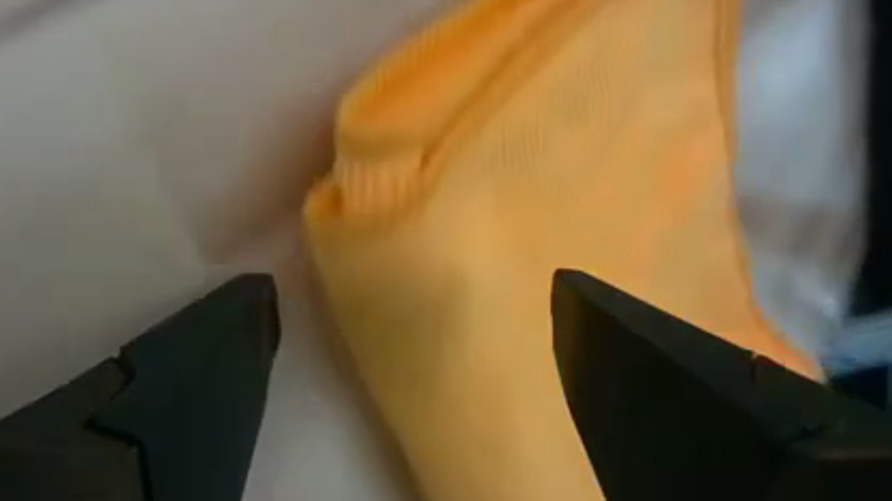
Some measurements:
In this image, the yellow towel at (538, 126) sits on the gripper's right.
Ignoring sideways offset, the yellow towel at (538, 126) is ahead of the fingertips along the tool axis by 2.6 inches.
